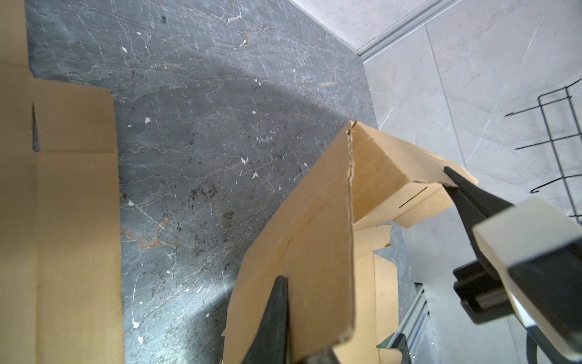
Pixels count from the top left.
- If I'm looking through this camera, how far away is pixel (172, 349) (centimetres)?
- 18.1 cm, roughly.
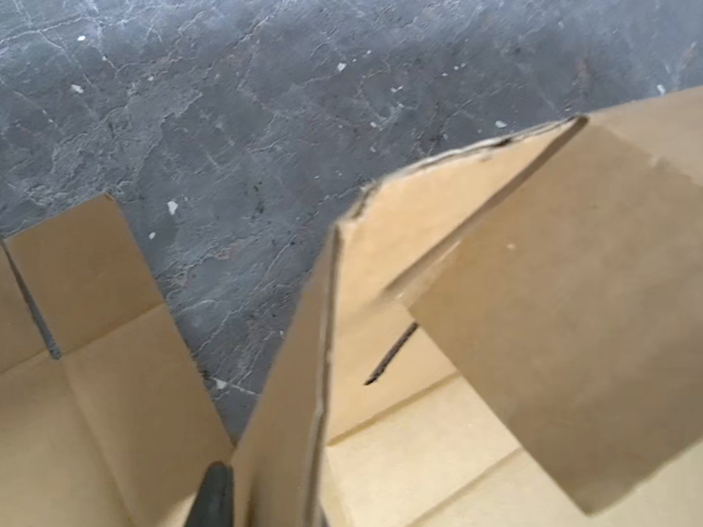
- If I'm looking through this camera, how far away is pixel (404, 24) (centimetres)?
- 32.5 cm, roughly.
